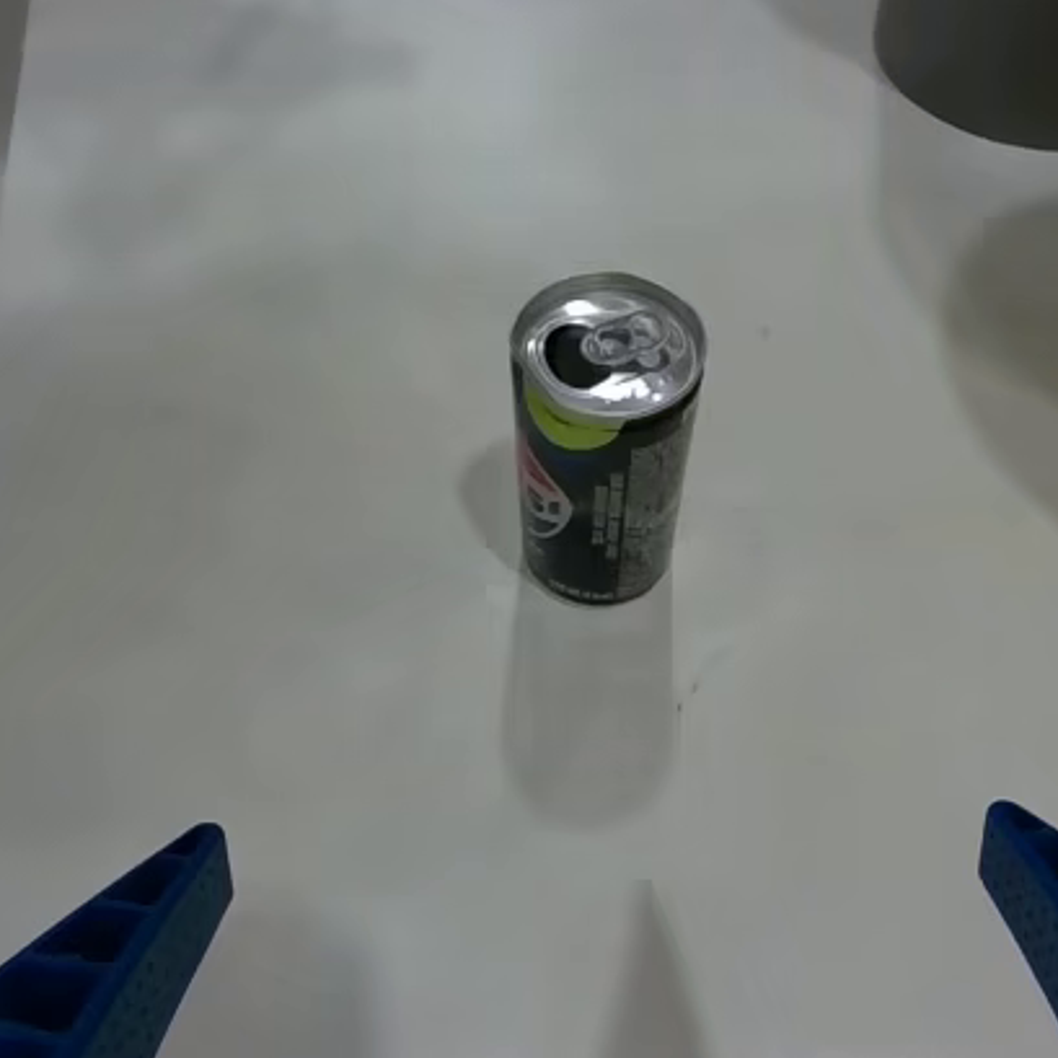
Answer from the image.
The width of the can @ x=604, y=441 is 4.8 cm.
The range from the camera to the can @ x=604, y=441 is 26.3 cm.
